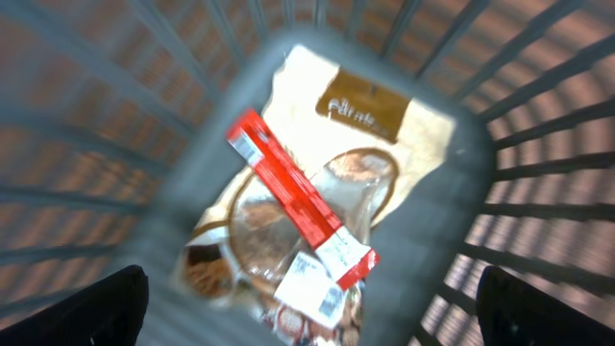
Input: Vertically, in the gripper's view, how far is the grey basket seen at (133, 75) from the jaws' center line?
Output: 4.6 cm up
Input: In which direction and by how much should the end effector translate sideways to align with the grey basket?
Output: 9.4 cm left
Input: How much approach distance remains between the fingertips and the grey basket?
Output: 10.2 cm
